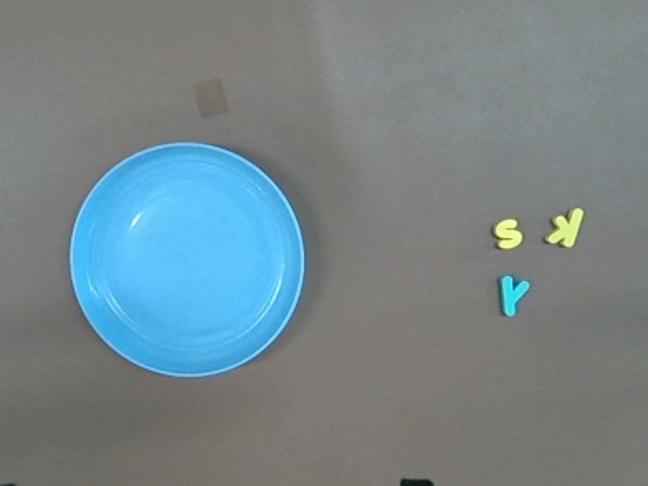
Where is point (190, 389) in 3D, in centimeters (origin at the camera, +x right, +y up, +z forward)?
(-11.9, -13.1, 56.4)

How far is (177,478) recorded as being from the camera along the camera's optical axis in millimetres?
572

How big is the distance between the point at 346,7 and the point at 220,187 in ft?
0.597

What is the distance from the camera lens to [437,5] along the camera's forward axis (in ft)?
1.776

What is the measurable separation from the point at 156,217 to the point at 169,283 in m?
0.059

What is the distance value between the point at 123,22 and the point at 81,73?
0.056 m

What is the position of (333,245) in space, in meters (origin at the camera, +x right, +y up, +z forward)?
(0.007, -0.002, 0.557)

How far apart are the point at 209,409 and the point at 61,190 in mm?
234

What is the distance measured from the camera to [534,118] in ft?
1.822

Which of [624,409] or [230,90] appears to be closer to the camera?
[230,90]

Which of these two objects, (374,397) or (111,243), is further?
(374,397)

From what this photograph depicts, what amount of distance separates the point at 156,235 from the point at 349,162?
0.581 feet

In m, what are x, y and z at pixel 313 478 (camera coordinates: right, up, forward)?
(-0.010, -0.213, 0.578)

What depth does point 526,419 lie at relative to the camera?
22.91 inches

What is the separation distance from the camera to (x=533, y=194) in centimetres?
56.2

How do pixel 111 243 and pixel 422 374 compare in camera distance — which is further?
pixel 422 374

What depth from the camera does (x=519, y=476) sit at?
23.11 inches

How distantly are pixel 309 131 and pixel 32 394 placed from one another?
0.344 metres

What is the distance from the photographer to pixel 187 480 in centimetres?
57.2

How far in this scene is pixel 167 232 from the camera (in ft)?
1.782

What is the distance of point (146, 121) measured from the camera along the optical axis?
538mm
